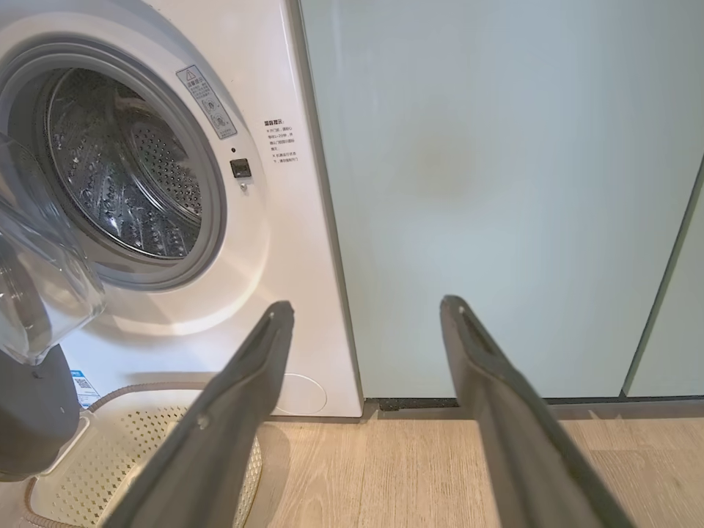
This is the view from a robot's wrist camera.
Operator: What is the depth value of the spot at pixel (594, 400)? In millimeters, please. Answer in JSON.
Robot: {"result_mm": 560}
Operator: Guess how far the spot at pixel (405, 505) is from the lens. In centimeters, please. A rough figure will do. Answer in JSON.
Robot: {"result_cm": 53}
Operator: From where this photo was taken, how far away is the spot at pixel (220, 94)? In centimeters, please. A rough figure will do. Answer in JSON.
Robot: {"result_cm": 40}
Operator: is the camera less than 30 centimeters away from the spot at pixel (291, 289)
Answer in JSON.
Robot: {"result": false}
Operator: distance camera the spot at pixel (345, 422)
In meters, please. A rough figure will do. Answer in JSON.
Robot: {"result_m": 0.66}
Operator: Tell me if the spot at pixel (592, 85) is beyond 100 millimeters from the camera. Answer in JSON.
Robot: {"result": true}
